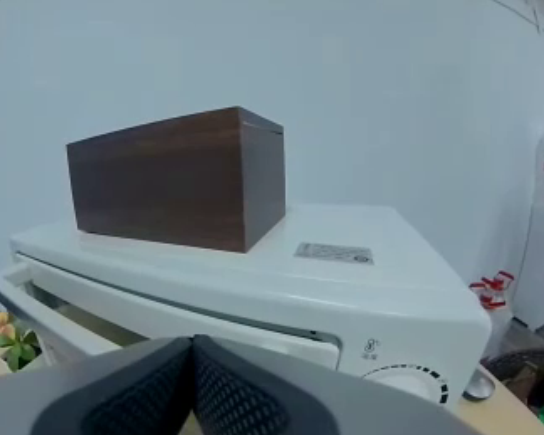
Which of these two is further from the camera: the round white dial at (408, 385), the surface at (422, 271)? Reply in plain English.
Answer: The surface at (422, 271) is farther.
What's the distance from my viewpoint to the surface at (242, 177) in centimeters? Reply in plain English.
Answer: Roughly 16.0 cm.
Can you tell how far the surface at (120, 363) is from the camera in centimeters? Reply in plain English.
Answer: The camera is 6.8 cm from the surface at (120, 363).
